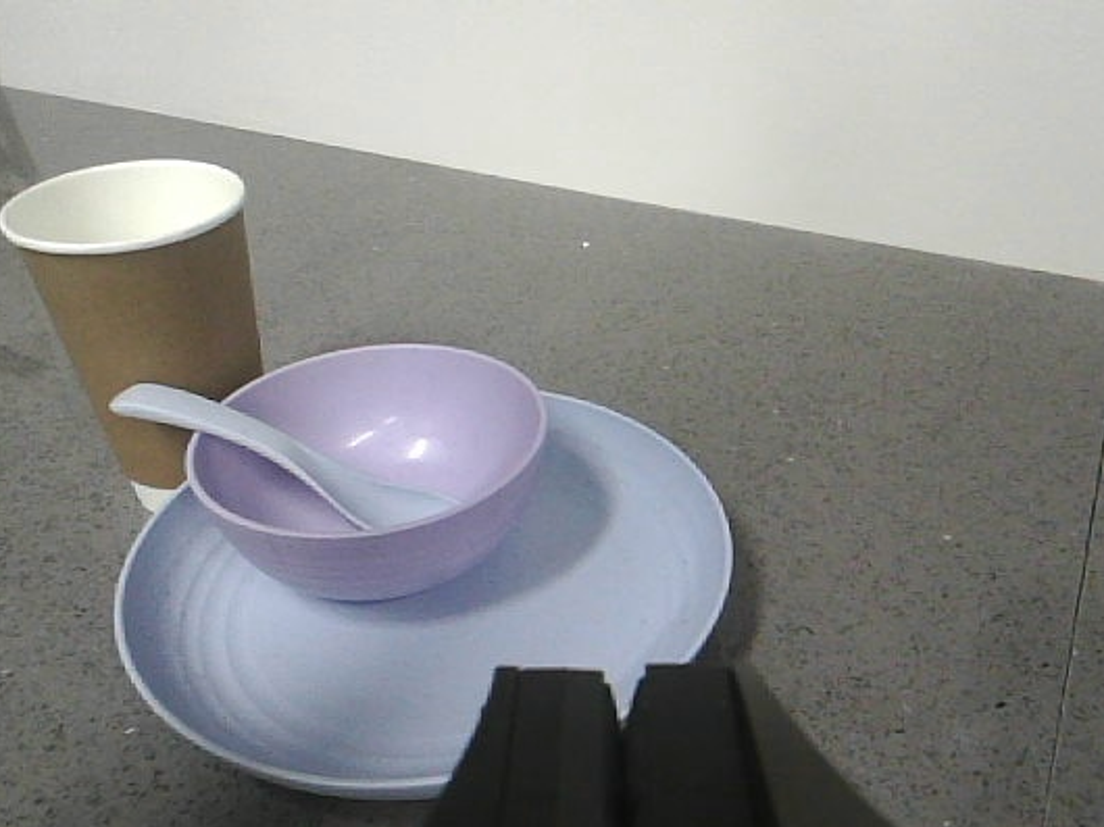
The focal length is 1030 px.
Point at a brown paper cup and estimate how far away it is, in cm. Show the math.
Position in the image: (151, 313)
Edge pixels: (70, 359), (248, 268)
Size in pixels = √((248 − 70)² + (359 − 268)²) = 200 px
Physical size ≈ 7.5 cm
Depth = focal length × physical size / size in pixels = 1030 × 7.5 / 200 = 38.6 cm
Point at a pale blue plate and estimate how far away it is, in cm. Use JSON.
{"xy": [605, 594], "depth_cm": 39.4}
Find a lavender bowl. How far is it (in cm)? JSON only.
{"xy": [371, 463], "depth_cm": 44.2}
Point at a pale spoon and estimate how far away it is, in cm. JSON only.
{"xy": [271, 446], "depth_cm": 38.8}
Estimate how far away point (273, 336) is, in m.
0.58
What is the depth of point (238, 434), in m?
0.38
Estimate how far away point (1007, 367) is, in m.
0.55
